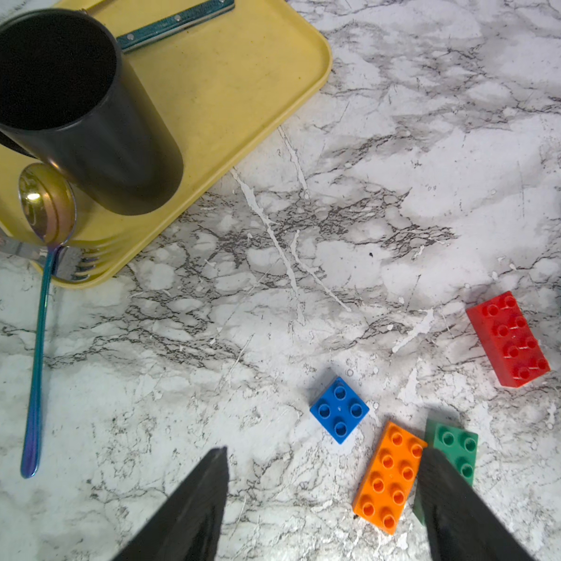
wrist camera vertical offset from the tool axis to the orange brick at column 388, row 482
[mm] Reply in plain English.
That's 126 millimeters down, gripper frame.
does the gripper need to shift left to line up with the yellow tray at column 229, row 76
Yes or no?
Yes.
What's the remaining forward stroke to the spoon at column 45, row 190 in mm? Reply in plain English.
Looks like 162 millimeters.
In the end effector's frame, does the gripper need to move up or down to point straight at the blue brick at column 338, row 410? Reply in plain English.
Go down.
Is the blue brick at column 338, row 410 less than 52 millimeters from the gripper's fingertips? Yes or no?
No.
